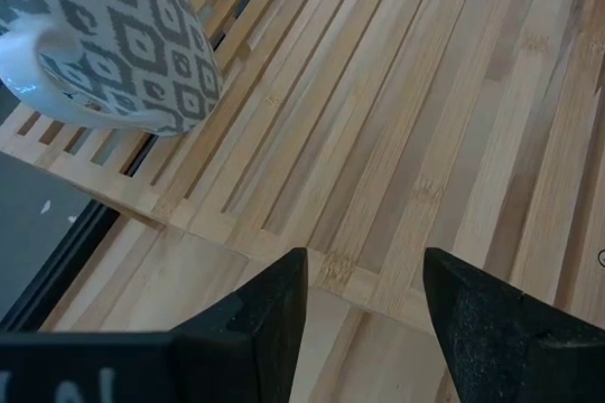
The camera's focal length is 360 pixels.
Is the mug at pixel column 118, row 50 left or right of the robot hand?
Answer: left
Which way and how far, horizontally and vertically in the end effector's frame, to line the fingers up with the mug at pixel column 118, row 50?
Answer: 11.0 centimeters to the left / 6.5 centimeters up
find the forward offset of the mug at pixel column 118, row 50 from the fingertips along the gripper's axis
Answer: 7.8 centimeters
